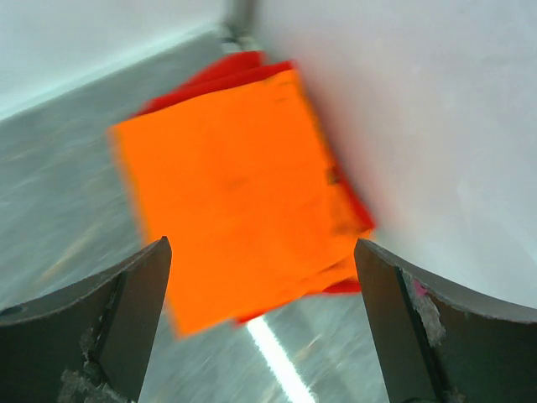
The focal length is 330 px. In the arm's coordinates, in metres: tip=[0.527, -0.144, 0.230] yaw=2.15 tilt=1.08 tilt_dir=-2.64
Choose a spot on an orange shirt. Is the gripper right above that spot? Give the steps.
Orange shirt: at (234, 193)
Where the gripper would land: (237, 261)
Gap right in the picture ≈ -0.004 m
Gap up in the picture ≈ 0.066 m
Picture right, in the arm's axes = (cos(yaw), sin(yaw)) = (cos(2.15), sin(2.15)) = (-0.547, 0.837)
Picture up, in the arm's axes = (-sin(yaw), cos(yaw)) = (-0.837, -0.547)
Move = gap right × picture right + gap up × picture up = -0.004 × (-0.547, 0.837) + 0.066 × (-0.837, -0.547) = (-0.053, -0.039) m
Goal = tip + move = (0.527, -0.144) + (-0.053, -0.039) = (0.474, -0.183) m
Length of the move = √((-0.053)² + (-0.039)²) = 0.066 m
Lined up (within 0.02 m)? 0.066 ≥ 0.02, so no
